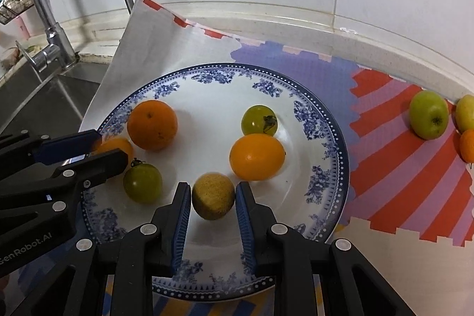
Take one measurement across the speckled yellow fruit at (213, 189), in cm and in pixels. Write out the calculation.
Physical size ≈ 2.7 cm
Endpoints: (213, 172), (213, 220)
Size in the image = 220 - 172 = 48 px
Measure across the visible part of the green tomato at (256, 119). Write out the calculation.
Physical size ≈ 2.7 cm
Endpoints: (242, 119), (277, 121)
Size in the image = √((277 - 242)² + (121 - 119)²) = 35 px
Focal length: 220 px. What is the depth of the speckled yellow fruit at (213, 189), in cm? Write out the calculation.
Depth = focal length × physical size / size in the image = 220 × 2.7 / 48 = 12.4 cm
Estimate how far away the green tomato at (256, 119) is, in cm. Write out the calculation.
Depth = focal length × physical size / size in the image = 220 × 2.7 / 35 = 17.0 cm
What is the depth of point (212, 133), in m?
0.183
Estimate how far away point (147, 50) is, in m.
0.242
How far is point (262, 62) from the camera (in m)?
0.243
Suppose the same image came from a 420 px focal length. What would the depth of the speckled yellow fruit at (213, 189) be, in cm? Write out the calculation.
Depth = focal length × physical size / size in the image = 420 × 2.7 / 48 = 23.6 cm
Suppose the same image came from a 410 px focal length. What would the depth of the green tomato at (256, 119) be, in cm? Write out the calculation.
Depth = focal length × physical size / size in the image = 410 × 2.7 / 35 = 31.6 cm
